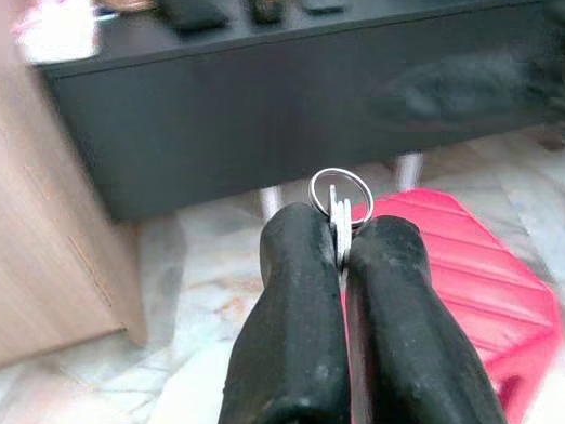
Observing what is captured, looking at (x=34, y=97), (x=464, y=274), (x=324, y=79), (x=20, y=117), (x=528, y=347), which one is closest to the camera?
(x=528, y=347)

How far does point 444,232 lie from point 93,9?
2.387ft

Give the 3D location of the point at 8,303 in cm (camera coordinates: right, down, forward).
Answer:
(-46.8, 15.7, 76.7)

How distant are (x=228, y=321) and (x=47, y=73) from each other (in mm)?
602

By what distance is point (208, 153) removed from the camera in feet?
2.888

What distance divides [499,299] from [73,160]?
2.321ft

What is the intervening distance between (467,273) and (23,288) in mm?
701

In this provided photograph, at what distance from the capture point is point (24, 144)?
0.595 m

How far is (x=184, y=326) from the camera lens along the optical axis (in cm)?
99.5

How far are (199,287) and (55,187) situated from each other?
0.475 meters

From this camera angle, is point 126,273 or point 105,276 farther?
point 126,273

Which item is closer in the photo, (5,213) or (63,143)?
(5,213)

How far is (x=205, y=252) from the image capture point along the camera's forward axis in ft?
3.765

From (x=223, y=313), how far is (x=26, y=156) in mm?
553

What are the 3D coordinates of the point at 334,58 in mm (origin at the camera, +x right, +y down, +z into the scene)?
(100, -290, 832)

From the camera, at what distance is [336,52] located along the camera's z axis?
825 millimetres

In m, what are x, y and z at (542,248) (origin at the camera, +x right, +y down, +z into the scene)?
(0.664, 0.093, 1.077)

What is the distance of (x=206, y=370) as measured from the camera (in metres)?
0.915

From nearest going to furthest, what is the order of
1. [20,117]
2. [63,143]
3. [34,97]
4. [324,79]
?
[20,117], [34,97], [63,143], [324,79]

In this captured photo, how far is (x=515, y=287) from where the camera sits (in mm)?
492

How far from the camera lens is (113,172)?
84.5 centimetres

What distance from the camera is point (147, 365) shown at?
0.933 m
